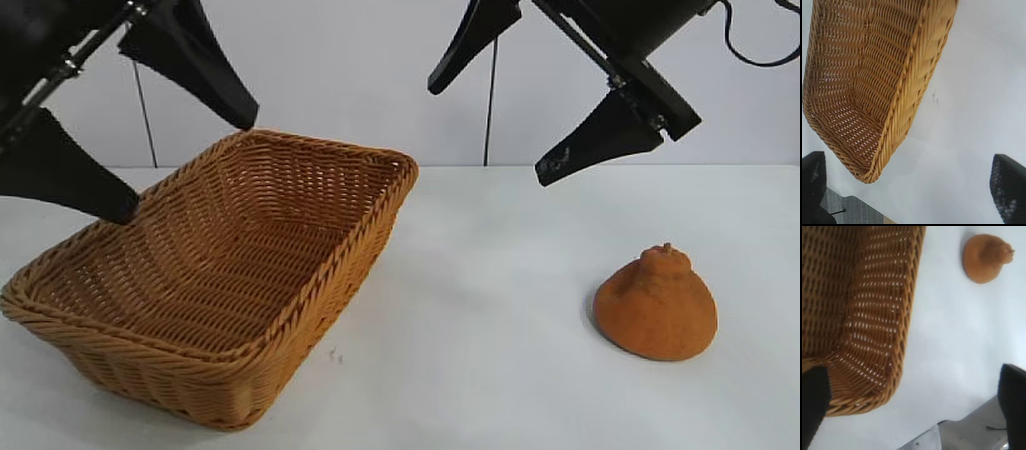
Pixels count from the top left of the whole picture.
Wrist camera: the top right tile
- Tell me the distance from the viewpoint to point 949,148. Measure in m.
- 0.311 m
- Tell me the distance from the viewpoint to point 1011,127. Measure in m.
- 0.262 m
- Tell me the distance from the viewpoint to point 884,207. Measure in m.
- 0.397 m
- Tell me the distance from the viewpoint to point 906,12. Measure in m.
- 0.311 m
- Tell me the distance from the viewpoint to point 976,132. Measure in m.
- 0.286 m
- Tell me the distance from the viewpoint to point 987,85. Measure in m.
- 0.271 m
